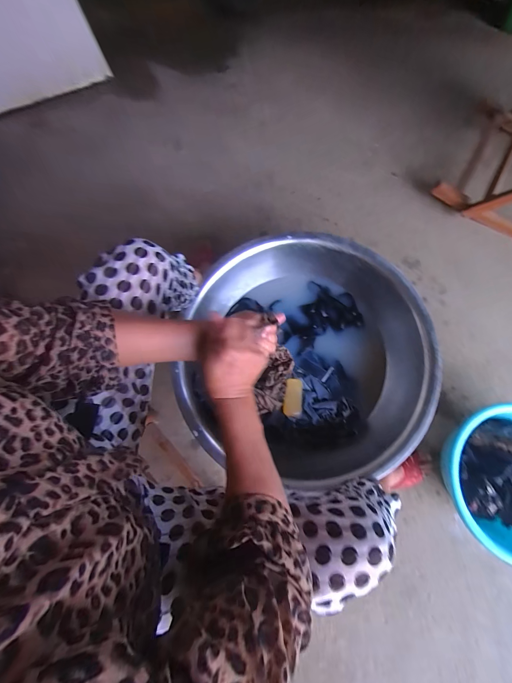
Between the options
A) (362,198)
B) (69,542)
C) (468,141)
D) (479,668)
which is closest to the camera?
(69,542)

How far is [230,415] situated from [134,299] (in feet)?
0.770

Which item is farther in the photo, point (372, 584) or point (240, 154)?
point (240, 154)

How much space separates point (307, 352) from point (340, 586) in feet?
1.810

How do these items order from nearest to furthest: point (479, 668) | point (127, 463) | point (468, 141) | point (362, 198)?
point (127, 463), point (479, 668), point (362, 198), point (468, 141)

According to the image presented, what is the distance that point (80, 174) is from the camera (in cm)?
125.1

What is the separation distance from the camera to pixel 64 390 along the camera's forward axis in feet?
1.265

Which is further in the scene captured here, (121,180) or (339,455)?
(121,180)

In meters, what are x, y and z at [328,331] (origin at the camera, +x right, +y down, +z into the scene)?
(0.229, -0.035, 0.815)

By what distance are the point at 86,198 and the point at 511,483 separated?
5.756 ft

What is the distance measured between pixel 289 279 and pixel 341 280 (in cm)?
15.9

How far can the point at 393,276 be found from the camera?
70.7 centimetres

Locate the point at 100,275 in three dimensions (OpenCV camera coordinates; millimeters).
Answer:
(-230, -102, 424)

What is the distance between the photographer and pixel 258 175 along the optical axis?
1.077 meters

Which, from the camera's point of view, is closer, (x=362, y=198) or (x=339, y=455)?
(x=339, y=455)

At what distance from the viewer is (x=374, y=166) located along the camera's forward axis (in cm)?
98.3

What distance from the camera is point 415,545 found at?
0.719 meters

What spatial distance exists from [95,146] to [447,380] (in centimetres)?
164.3

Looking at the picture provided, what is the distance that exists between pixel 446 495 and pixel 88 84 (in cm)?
208.3

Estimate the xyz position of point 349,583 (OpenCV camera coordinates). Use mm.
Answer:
(109, 275, 307)

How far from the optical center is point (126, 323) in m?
0.376

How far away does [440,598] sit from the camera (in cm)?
67.9

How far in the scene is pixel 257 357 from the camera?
36.4cm
